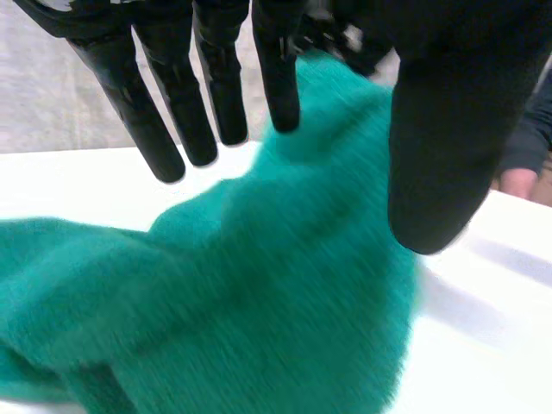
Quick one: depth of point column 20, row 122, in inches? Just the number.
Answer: 24.1
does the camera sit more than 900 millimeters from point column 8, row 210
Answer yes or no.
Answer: No.
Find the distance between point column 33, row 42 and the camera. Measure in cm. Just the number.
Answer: 58.4
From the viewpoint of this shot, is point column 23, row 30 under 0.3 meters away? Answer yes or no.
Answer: No.
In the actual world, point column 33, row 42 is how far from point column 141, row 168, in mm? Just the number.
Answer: 285
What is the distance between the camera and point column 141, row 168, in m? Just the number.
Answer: 0.602
